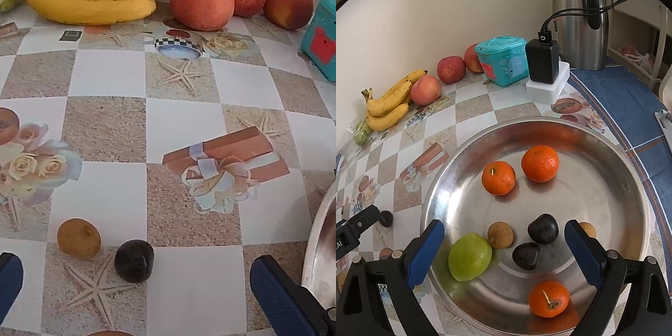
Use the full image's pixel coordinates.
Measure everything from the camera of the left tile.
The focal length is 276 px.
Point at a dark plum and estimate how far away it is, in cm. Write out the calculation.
Position in the image: (135, 260)
Edge pixels: (114, 257), (153, 264)
Size in the image = sqrt((153 - 114)**2 + (264 - 257)**2) = 40 px
Actual size ~ 2.3 cm
Depth = focal length * actual size / size in the image = 276 * 2.3 / 40 = 15.9 cm
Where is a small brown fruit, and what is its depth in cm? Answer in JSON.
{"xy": [79, 238], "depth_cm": 15.8}
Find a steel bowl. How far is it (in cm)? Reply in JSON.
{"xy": [335, 209], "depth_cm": 18.0}
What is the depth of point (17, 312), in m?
0.154
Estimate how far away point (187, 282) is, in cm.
16.8
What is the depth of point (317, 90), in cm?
25.6
